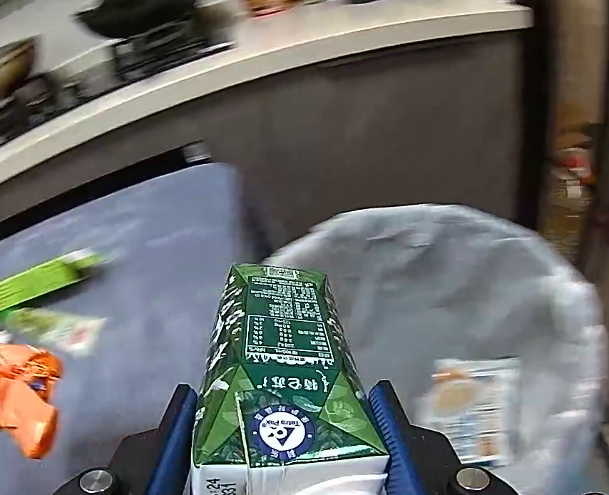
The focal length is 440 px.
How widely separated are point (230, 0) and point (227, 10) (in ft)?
0.105

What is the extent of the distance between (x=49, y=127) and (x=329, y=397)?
81.8 cm

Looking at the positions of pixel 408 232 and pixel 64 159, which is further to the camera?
pixel 64 159

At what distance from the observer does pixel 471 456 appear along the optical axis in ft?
1.202

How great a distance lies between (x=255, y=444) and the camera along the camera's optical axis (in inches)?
3.40

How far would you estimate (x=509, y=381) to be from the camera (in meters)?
0.389

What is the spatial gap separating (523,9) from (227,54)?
0.555 meters

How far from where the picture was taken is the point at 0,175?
0.683 metres

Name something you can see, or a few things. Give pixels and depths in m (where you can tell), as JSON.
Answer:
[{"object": "clear bag", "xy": [461, 272]}, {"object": "small packet", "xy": [474, 406], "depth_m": 0.388}]

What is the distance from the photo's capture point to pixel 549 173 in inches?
36.59

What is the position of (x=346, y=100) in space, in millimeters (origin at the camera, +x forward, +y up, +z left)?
(753, 261, -76)

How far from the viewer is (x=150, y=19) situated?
2.583 ft

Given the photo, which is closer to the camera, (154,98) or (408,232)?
(408,232)

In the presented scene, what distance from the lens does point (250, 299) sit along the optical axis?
14.0cm

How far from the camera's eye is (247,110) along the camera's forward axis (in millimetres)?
734

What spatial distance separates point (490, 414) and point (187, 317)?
29.7cm

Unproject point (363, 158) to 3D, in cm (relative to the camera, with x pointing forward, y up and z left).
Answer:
(83.0, 17.0, -11.2)

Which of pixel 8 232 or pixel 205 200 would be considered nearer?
pixel 205 200
